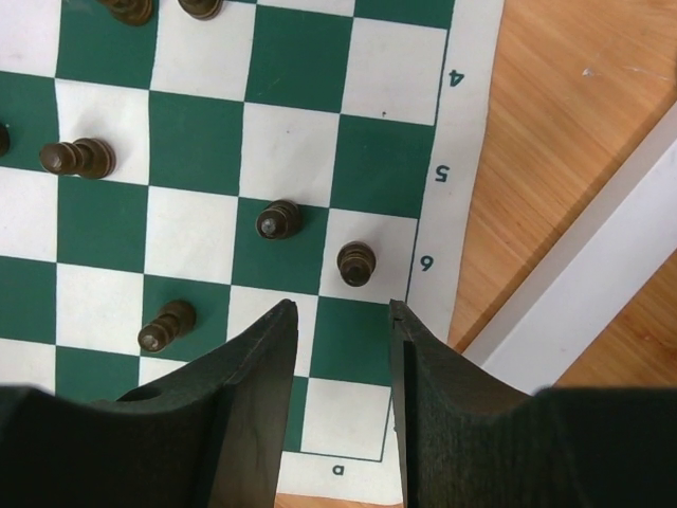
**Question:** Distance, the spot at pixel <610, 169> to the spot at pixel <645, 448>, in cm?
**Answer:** 17.8 cm

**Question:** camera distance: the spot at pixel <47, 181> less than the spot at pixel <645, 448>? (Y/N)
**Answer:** N

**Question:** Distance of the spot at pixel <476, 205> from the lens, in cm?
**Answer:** 18.3 cm

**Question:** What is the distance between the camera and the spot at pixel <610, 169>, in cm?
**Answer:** 17.7 cm

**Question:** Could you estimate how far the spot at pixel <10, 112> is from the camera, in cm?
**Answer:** 18.4 cm

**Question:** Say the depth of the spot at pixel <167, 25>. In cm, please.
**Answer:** 17.5 cm

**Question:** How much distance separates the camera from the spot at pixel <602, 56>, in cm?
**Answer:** 17.0 cm

